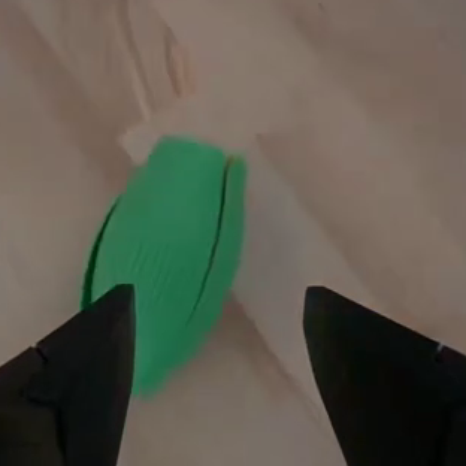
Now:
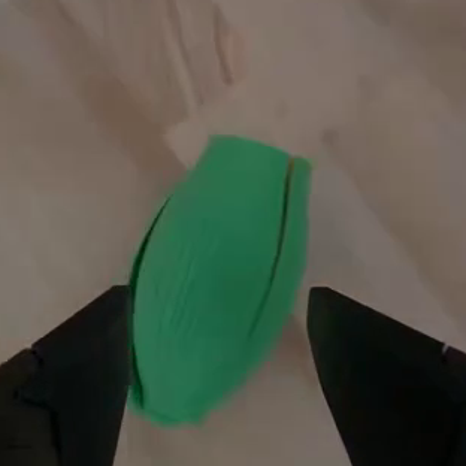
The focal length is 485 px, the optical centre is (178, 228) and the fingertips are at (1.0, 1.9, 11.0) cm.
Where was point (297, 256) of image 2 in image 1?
[234, 246]
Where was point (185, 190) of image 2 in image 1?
[139, 183]
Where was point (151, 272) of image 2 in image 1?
[106, 263]
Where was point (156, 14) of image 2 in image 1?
[113, 29]
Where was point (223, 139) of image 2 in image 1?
[171, 140]
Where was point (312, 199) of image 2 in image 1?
[248, 194]
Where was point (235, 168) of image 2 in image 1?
[183, 163]
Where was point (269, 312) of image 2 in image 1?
[207, 297]
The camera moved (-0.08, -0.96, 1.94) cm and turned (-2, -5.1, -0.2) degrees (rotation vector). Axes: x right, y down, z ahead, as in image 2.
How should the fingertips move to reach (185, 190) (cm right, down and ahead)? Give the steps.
Same point in image 1: (139, 183)
Lens distortion: small
Without the rotation = (139, 183) rotated by (2, 5.1, 0.2) degrees = (182, 166)
Shift in y = 166 - 190 = -24 px
Pixels from centre = 166 - 228 = -62 px
Depth = (focal length · move down - pixels from centre · move ahead) / shift = (485 · (-0.96) - (-62) · 1.94) / (-24) = (-465.6 - (-120.28)) / (-24) = -345.32 / (-24) = 14.4 cm
Right of the camera = (x - centre x) · depth / focal length = (185 - 178) · 14.4 / 485 = 0.2 cm
Down from the camera = (y - centre y) · depth / focal length = (190 - 228) · 14.4 / 485 = -1.1 cm
Offset = (right, down, depth) - fingertips = (0.2, -1.1, 14.4) - (1.0, 1.9, 11.0) = (-0.8, -3.0, 3.4) cm
Between the fingers? no
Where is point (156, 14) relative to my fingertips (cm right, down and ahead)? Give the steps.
Same point in image 1: (113, 29)
Lens distortion: small
Without the rotation = (113, 29) rotated by (2, 5.1, 0.2) degrees = (157, 10)
Shift in y = 10 - 14 = -4 px, too small to triangulate
Depth ≈ 18.6 cm
Right of the camera = (x - centre x) · depth / focal length = (156 - 178) · 18.6 / 485 = -0.8 cm
Down from the camera = (y - centre y) · depth / focal length = (14 - 228) · 18.6 / 485 = -8.2 cm
Offset = (right, down, depth) - fingertips = (-0.8, -8.2, 18.6) - (1.0, 1.9, 11.0) = (-1.8, -10.1, 7.6) cm
Between the fingers? no
